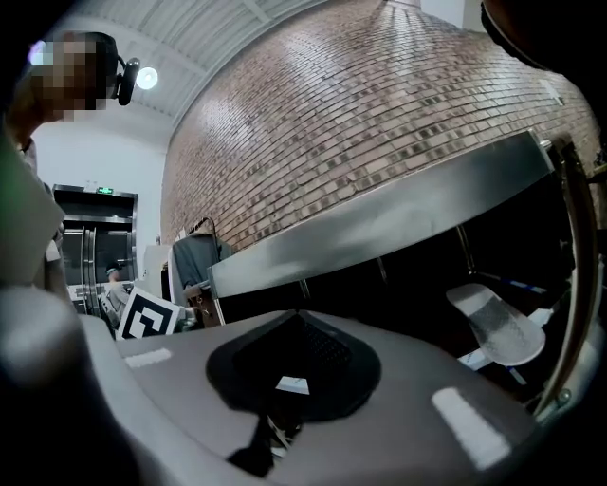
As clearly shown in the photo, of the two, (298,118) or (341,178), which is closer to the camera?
(341,178)

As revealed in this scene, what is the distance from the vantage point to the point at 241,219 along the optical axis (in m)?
1.029

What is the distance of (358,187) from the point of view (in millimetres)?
653

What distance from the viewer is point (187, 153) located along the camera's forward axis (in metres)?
1.734

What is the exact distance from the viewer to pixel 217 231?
1.189m

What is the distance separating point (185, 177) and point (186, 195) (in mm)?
332

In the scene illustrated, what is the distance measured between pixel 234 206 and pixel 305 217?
64.4cm

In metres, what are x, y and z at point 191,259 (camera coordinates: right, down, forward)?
(-0.645, 0.096, 0.723)

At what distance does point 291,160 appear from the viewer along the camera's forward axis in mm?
825

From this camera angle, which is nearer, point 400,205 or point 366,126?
point 400,205

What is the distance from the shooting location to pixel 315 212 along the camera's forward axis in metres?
0.759

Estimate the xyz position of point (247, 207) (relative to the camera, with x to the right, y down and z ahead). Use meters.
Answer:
(-0.394, -0.265, 1.002)

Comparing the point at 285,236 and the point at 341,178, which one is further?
the point at 341,178

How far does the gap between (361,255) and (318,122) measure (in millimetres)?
959

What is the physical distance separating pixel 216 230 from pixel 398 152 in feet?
4.726

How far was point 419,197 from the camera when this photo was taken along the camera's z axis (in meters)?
0.133

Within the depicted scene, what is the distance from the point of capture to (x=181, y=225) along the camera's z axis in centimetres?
165.5
